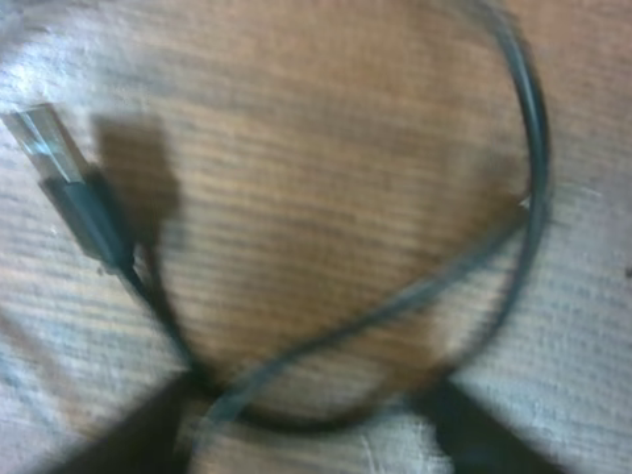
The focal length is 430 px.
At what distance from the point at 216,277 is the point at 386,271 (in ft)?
0.12

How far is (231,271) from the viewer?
0.09 metres

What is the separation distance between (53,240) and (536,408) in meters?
0.11

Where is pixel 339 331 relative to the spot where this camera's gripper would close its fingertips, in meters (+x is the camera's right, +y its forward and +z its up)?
(0.006, -0.001, 0.014)

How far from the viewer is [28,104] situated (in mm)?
82

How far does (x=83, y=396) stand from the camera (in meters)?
0.10

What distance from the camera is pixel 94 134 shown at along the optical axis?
8.4cm

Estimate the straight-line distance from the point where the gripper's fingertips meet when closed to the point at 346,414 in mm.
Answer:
11

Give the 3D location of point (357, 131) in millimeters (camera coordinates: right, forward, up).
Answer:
(8, 84, 21)

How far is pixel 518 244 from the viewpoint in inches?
3.51

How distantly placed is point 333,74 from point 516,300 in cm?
6.1

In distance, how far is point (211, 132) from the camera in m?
0.08

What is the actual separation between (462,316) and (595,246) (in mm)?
31

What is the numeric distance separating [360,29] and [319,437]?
8.9 centimetres

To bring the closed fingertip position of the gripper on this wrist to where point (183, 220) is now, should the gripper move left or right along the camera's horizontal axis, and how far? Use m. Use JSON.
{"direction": "left", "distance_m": 0.027}

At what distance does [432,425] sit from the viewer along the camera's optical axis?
0.284 feet

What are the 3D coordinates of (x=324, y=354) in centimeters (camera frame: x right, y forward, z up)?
(0.2, 9.5, -2.6)

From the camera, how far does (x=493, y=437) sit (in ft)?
0.21

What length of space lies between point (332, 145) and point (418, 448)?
73 mm

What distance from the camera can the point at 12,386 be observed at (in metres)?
0.10

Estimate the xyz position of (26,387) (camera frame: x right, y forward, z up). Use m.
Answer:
(-0.066, 0.097, -0.035)
